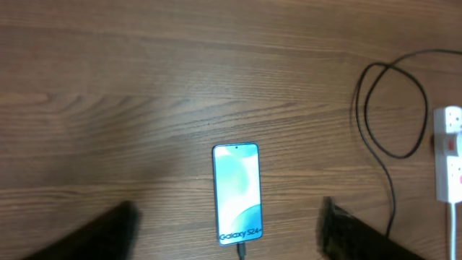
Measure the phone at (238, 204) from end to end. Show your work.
Real size ≈ 15.8 cm
Opposite edges: (235, 143), (241, 242)
Size in the image = √((241 - 235)² + (242 - 143)²) = 99 px
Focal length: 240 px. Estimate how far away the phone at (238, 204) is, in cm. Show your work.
Distance from the camera = focal length × real size / size in the image = 240 × 15.8 / 99 = 38.3 cm
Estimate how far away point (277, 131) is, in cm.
40.6
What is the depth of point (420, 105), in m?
0.510
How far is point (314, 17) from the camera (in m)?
0.432
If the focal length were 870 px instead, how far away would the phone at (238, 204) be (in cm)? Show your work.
Distance from the camera = focal length × real size / size in the image = 870 × 15.8 / 99 = 138.8 cm
